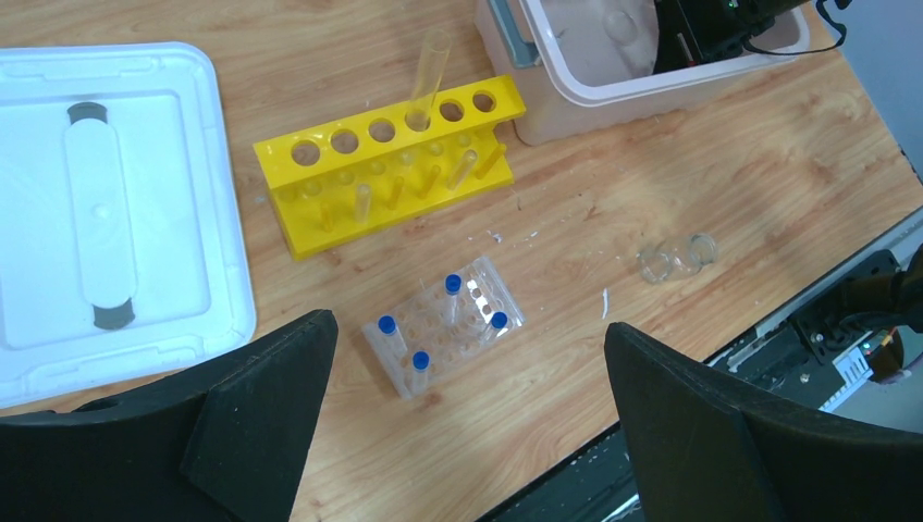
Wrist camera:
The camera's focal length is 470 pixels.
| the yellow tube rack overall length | 23 centimeters |
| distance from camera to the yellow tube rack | 37 centimeters |
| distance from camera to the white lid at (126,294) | 39 centimeters |
